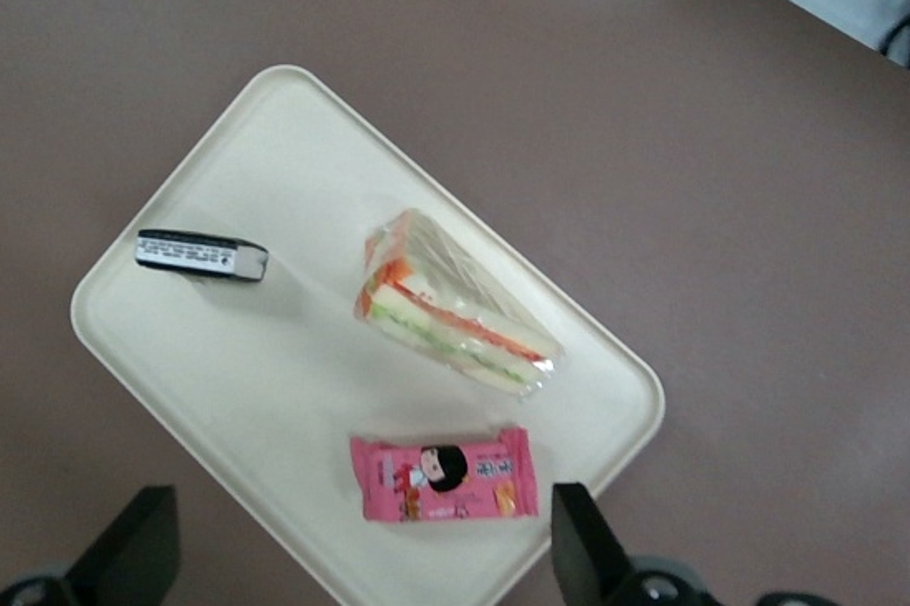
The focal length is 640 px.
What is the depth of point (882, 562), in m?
0.410
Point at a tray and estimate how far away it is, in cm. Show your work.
Pixel: (261, 374)
Opposite edges: (232, 493), (484, 224)
Size in the image = √((484 − 232)² + (493 − 224)²) = 369 px
Actual size ≈ 26.9 cm
Distance = focal length × actual size / size in the image = 640 × 26.9 / 369 = 46.7 cm
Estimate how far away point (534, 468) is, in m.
0.439
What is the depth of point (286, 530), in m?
0.460
